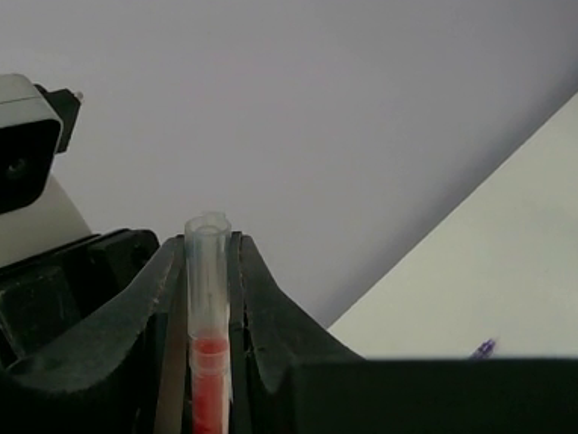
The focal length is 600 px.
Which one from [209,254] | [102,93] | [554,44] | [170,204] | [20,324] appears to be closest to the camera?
[209,254]

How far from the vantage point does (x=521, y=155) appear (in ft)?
2.121

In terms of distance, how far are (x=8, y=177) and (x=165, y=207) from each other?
16.87 inches

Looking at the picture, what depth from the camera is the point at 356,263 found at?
2.225 ft

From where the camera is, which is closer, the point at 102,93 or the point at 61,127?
the point at 61,127

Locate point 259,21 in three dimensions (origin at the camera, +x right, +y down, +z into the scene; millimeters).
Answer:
(-28, -187, 562)

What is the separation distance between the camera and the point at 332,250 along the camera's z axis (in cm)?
66.5

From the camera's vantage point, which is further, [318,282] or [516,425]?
[318,282]

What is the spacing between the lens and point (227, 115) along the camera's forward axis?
586 millimetres

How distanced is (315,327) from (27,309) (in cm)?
11.0

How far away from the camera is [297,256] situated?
2.160 feet

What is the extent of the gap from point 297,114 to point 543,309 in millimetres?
282

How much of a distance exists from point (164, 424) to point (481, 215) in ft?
1.878

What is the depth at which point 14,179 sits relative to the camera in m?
0.180

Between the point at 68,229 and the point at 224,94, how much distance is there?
1.298 feet

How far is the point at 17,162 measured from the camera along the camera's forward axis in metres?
0.175

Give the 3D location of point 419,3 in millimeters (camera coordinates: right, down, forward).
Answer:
(130, -212, 595)

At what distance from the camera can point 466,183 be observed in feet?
2.218

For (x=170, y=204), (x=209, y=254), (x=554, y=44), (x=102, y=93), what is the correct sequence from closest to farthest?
(x=209, y=254) < (x=102, y=93) < (x=170, y=204) < (x=554, y=44)

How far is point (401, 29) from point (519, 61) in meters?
0.138

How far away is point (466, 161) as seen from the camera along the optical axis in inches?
26.25

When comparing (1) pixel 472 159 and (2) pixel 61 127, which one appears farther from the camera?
(1) pixel 472 159

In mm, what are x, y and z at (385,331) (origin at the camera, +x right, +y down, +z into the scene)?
(91, 110, 596)
